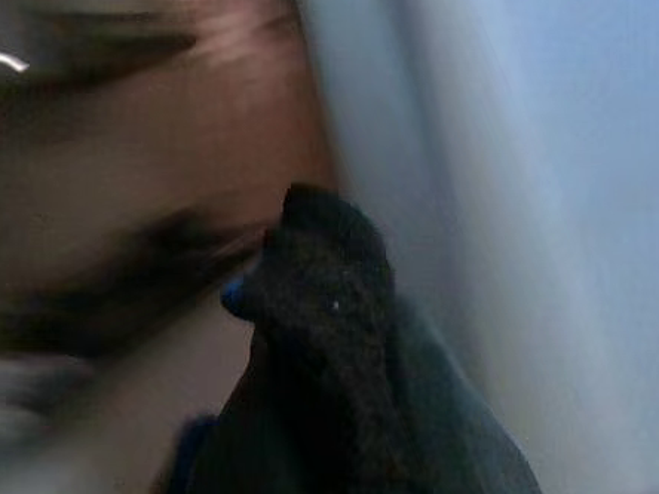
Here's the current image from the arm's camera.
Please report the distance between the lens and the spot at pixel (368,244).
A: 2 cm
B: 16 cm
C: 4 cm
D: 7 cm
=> D: 7 cm
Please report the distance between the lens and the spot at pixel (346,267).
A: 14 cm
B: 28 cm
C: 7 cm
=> C: 7 cm
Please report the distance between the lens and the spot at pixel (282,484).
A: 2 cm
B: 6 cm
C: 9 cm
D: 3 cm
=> B: 6 cm
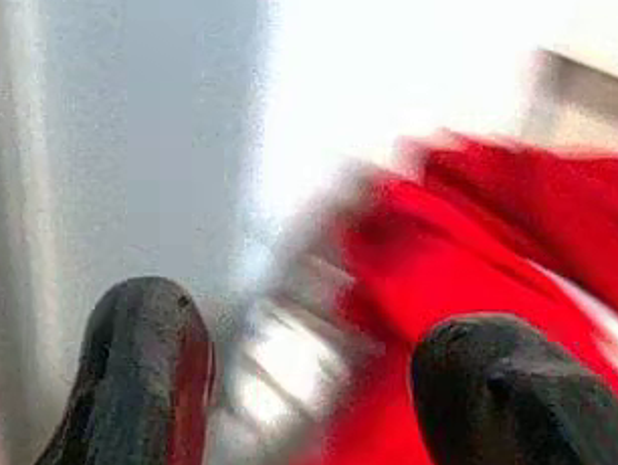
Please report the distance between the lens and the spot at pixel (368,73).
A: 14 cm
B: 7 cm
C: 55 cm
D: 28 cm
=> D: 28 cm
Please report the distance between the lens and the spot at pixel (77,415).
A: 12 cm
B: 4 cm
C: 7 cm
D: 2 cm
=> C: 7 cm
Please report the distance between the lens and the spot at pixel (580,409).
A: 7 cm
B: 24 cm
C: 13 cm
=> A: 7 cm
